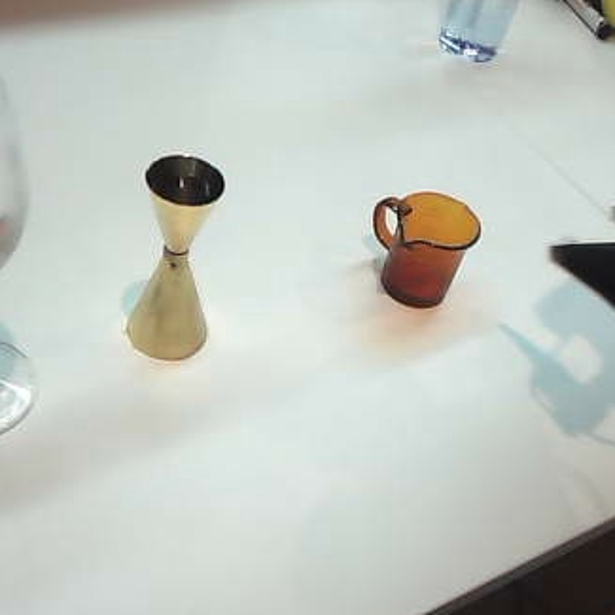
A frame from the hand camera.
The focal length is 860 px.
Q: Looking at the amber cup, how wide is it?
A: The amber cup: about 2 inches.
